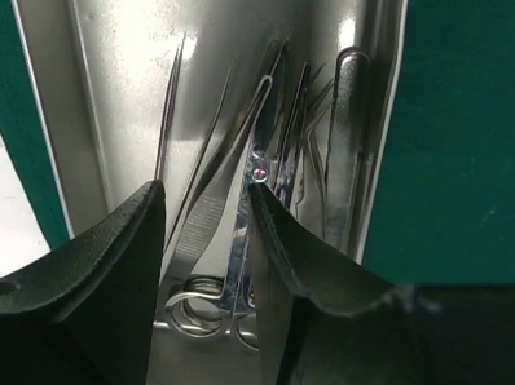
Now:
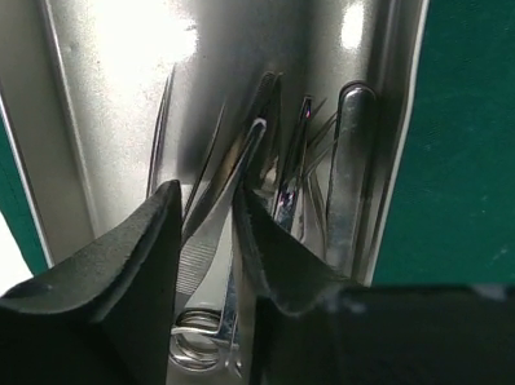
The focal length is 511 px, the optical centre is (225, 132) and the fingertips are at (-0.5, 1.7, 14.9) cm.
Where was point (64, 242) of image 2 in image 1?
[79, 207]
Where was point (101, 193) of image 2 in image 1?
[113, 158]
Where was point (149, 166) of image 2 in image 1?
[159, 131]
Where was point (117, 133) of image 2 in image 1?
[129, 100]
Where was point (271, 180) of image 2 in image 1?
[275, 143]
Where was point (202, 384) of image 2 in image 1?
[205, 351]
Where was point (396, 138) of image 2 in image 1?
[385, 102]
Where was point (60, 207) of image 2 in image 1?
[76, 173]
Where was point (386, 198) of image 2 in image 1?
[380, 157]
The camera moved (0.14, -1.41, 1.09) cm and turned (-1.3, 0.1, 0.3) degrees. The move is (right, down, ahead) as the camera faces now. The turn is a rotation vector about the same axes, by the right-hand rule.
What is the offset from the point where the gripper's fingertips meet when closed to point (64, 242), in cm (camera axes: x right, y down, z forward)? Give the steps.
Match in image 1: (79, 207)
Lens distortion: small
Without the rotation = (79, 207) rotated by (1.3, -0.1, -0.3) degrees = (79, 196)
Parallax in y = 196 − 242 = -46 px
Pixels from centre = 196 − 132 = 64 px
Depth = (focal length × move down − pixels from centre × move ahead) ÷ parallax = (511 × (-1.41) − 64 × 1.09) ÷ (-46) = (-720.51 − 69.76) ÷ (-46) = -790.27 ÷ (-46) = 17.2 cm
Right of the camera = (x − centre x) × depth ÷ focal length = (64 − 225) × 17.2 ÷ 511 = -5.4 cm
Down from the camera = (y − centre y) × depth ÷ focal length = (242 − 132) × 17.2 ÷ 511 = 3.7 cm
Offset = (right, down, depth) − fingertips = (-5.4, 3.7, 17.2) − (-0.5, 1.7, 14.9) = (-4.9, 2.0, 2.3) cm
If I closed now, would that point be between the fingertips? no
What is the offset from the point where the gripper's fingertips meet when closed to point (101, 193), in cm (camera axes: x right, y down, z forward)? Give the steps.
Match in image 1: (113, 158)
Lens distortion: small
Without the rotation = (113, 158) rotated by (1.3, -0.1, -0.3) degrees = (112, 147)
Parallax in y = 147 − 193 = -46 px
Pixels from centre = 147 − 132 = 15 px
Depth = (focal length × move down − pixels from centre × move ahead) ÷ parallax = (511 × (-1.41) − 15 × 1.09) ÷ (-46) = (-720.51 − 16.35) ÷ (-46) = -736.86 ÷ (-46) = 16.0 cm
Right of the camera = (x − centre x) × depth ÷ focal length = (101 − 225) × 16.0 ÷ 511 = -3.9 cm
Down from the camera = (y − centre y) × depth ÷ focal length = (193 − 132) × 16.0 ÷ 511 = 1.9 cm
Offset = (right, down, depth) − fingertips = (-3.9, 1.9, 16.0) − (-0.5, 1.7, 14.9) = (-3.4, 0.2, 1.1) cm
If I closed now, would that point be between the fingertips? maybe
